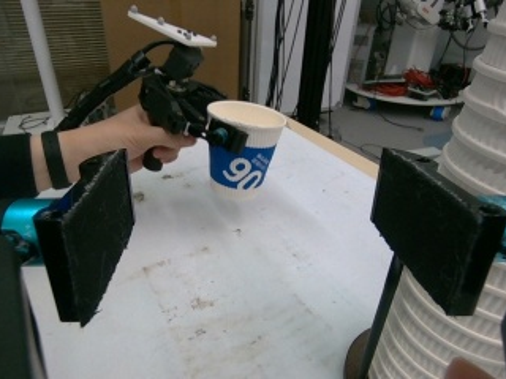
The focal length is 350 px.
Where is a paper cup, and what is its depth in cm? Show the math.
Location: (239, 169)
Edge pixels: (246, 101), (246, 198)
Span in the image = 198 - 101 = 97 px
Physical span ≈ 10.7 cm
Distance = focal length * physical span / span in the image = 350 * 10.7 / 97 = 38.6 cm
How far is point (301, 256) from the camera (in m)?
0.379
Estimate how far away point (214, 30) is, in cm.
188.9
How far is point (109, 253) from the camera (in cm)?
9.0
